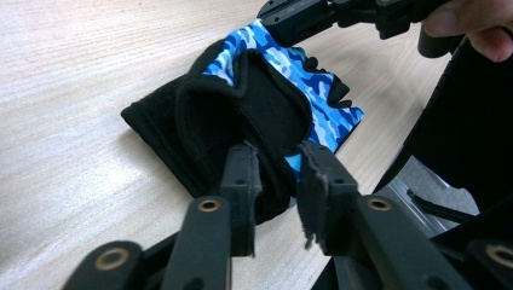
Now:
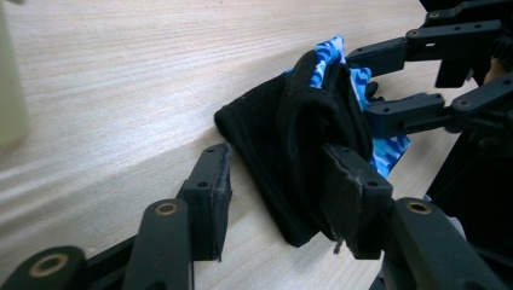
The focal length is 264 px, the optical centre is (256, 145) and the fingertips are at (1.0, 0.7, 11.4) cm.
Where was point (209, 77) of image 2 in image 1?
[127, 80]
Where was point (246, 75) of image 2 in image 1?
[169, 72]
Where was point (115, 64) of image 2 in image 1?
[14, 79]
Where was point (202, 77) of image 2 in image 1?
[118, 81]
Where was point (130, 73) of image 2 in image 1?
[31, 86]
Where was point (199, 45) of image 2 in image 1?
[114, 49]
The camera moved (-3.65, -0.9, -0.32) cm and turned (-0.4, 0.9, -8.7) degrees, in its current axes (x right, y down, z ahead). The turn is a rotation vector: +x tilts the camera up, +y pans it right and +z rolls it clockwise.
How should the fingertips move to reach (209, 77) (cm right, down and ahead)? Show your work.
Match in image 1: (127, 80)
Lens distortion: small
With the camera's turn undone = (127, 80) rotated by (0.4, -0.9, 8.7) degrees = (133, 58)
Disparity in x = 133 − 209 = -76 px
Pixels from centre = 133 − 256 = -123 px
Depth = (focal length × move right − pixels from centre × move ahead) / disparity = (264 × (-3.65) − (-123) × (-0.32)) / (-76) = (-963.6 − 39.36) / (-76) = -1002.96 / (-76) = 13.2 cm
Right of the camera = (x − centre x) × depth / focal length = (209 − 256) × 13.2 / 264 = -2.4 cm
Down from the camera = (y − centre y) × depth / focal length = (77 − 145) × 13.2 / 264 = -3.4 cm
Offset = (right, down, depth) − fingertips = (-2.4, -3.4, 13.2) − (1.0, 0.7, 11.4) = (-3.4, -4.1, 1.8) cm
Would the fingertips close on that exact spot? no
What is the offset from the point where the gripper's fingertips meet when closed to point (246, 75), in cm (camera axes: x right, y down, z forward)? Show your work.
Match in image 1: (169, 72)
Lens distortion: small
With the camera's turn undone = (169, 72) rotated by (0.4, -0.9, 8.7) degrees = (177, 57)
Disparity in x = 177 − 246 = -69 px
Pixels from centre = 177 − 256 = -79 px
Depth = (focal length × move right − pixels from centre × move ahead) / disparity = (264 × (-3.65) − (-79) × (-0.32)) / (-69) = (-963.6 − 25.28) / (-69) = -988.88 / (-69) = 14.3 cm
Right of the camera = (x − centre x) × depth / focal length = (246 − 256) × 14.3 / 264 = -0.5 cm
Down from the camera = (y − centre y) × depth / focal length = (75 − 145) × 14.3 / 264 = -3.8 cm
Offset = (right, down, depth) − fingertips = (-0.5, -3.8, 14.3) − (1.0, 0.7, 11.4) = (-1.5, -4.5, 2.9) cm
Would the fingertips close on that exact spot? no
